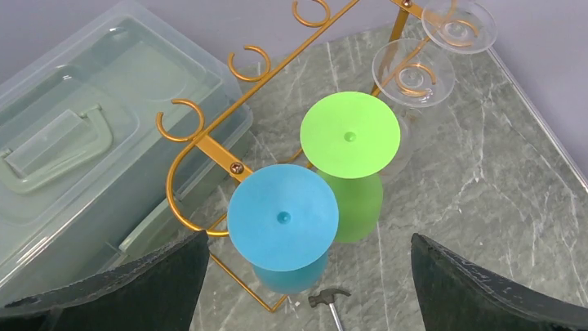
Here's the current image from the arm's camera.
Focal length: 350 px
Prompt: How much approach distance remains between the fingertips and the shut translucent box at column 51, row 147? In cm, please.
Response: Around 19.2 cm to go.

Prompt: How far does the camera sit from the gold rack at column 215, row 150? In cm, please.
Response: Looks like 26.4 cm.

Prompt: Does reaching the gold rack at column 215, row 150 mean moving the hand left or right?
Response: My answer: left.

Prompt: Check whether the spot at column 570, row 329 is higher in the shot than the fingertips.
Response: No.

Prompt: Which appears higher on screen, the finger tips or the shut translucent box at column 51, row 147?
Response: In the photo, the shut translucent box at column 51, row 147 appears higher than the finger tips.

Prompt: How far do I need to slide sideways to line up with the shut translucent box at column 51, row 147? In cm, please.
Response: For the shut translucent box at column 51, row 147: 28.3 cm to the left.

